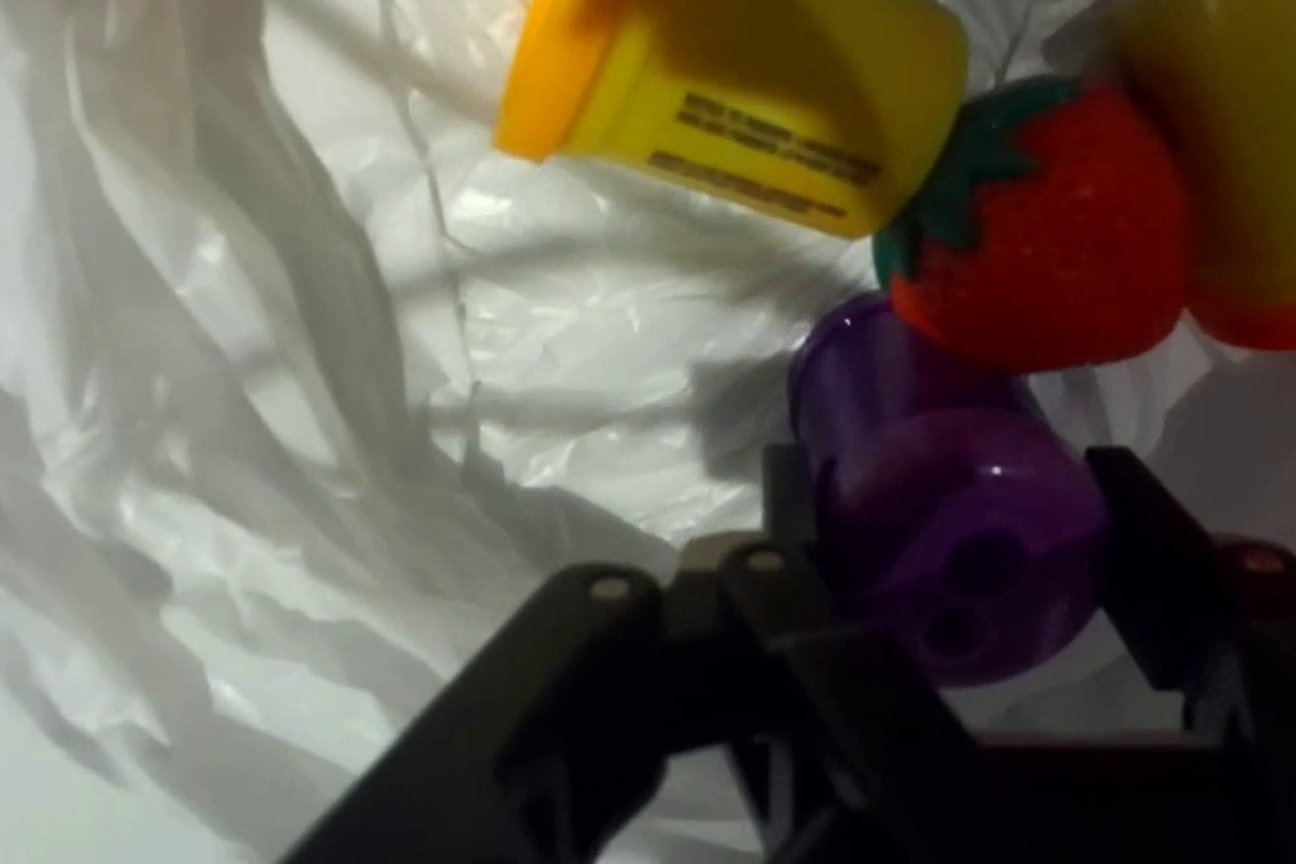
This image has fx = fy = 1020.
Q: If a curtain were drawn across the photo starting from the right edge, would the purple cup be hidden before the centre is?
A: yes
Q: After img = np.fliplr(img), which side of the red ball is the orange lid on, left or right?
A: right
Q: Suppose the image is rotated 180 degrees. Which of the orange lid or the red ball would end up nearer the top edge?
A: the red ball
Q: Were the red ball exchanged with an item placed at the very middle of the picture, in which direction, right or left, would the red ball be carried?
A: left
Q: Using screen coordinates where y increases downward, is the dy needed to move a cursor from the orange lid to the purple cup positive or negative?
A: positive
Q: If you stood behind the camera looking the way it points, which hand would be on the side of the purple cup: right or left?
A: right
